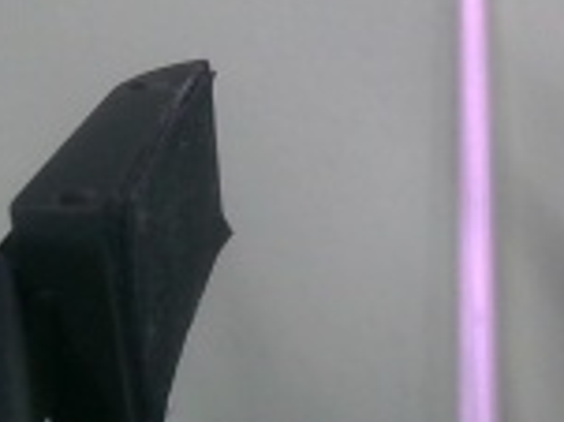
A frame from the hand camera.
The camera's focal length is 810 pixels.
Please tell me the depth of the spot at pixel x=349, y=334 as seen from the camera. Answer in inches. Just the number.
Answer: 6.4
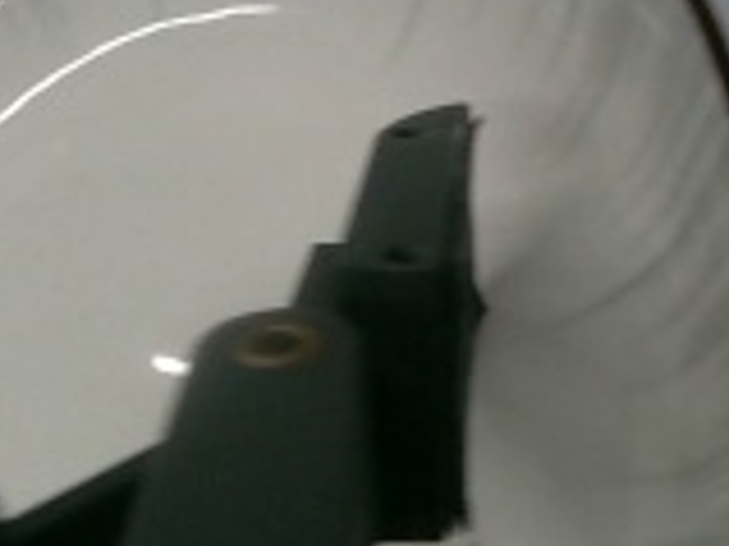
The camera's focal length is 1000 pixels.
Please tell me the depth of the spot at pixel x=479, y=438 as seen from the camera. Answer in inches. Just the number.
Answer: 4.1
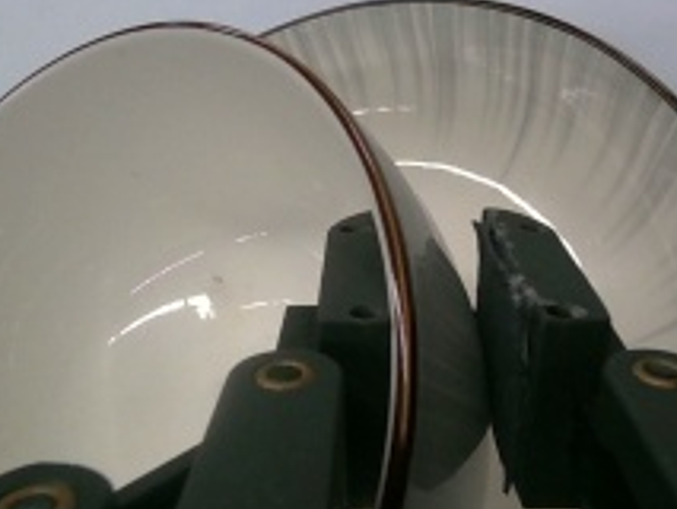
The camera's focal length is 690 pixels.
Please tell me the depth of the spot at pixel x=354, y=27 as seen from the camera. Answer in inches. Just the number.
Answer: 6.4
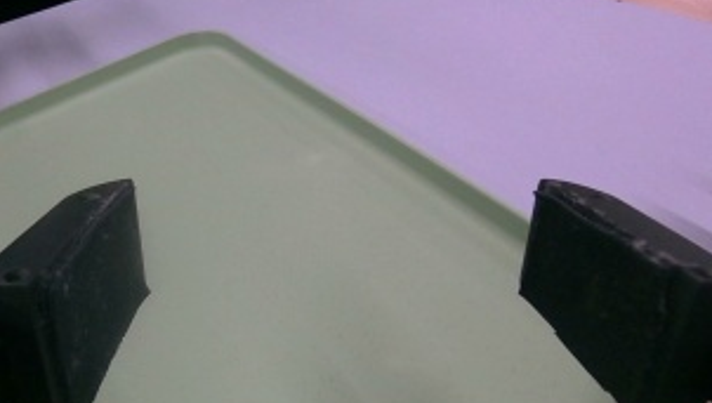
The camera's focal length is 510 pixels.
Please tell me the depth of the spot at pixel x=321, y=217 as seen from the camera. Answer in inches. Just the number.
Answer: 9.6
